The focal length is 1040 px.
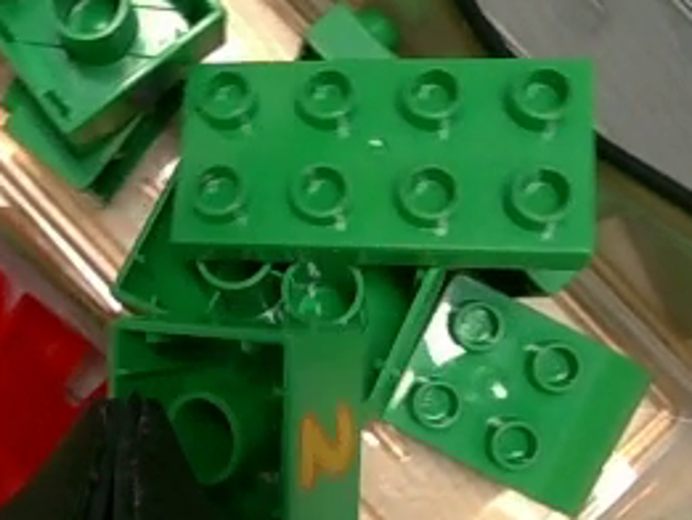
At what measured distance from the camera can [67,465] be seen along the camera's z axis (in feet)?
0.36

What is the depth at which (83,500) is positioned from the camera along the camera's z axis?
0.10 meters

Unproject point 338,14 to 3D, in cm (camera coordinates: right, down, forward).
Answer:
(-0.2, -4.3, 18.6)

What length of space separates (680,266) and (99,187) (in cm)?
10.1

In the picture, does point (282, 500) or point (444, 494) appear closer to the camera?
point (282, 500)

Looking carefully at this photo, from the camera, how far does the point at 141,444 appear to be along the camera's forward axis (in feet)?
0.39

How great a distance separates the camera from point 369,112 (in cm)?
16.6

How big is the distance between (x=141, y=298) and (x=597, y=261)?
0.10 metres

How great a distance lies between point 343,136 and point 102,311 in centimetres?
4.7

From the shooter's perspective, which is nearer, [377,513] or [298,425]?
[298,425]

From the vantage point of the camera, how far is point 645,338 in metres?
0.22

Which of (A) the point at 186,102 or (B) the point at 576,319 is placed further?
(B) the point at 576,319

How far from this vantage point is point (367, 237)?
162 millimetres

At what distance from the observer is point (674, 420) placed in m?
0.22

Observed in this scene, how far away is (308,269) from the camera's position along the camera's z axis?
6.76 inches

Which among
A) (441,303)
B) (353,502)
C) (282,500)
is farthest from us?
(441,303)

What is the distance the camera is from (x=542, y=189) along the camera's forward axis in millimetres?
164

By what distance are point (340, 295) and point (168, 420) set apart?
0.147 ft

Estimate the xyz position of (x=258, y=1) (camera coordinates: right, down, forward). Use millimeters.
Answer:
(-19, -54, 218)

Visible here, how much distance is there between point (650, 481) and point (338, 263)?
0.09 m

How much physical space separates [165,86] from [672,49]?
0.365ft

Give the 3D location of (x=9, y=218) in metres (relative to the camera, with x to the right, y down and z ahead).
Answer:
(-0.052, -0.006, 0.155)

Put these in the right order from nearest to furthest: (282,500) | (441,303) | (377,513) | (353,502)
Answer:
1. (282,500)
2. (353,502)
3. (441,303)
4. (377,513)
